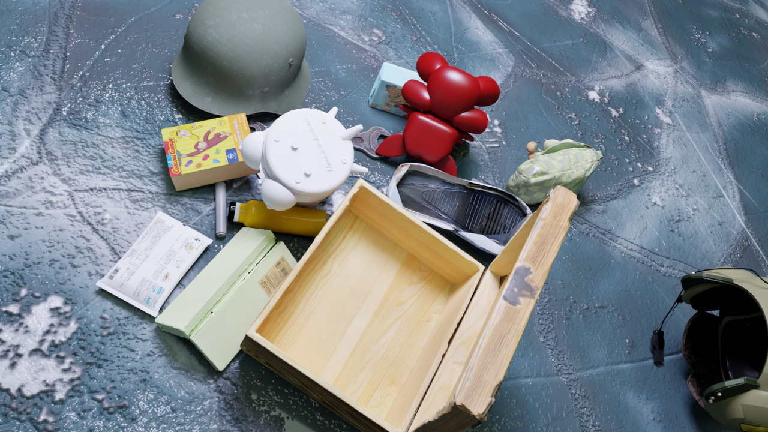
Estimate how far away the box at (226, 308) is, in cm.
76.1
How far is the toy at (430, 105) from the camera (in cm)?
95.3
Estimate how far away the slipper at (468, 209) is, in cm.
93.5
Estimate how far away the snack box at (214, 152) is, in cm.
83.8
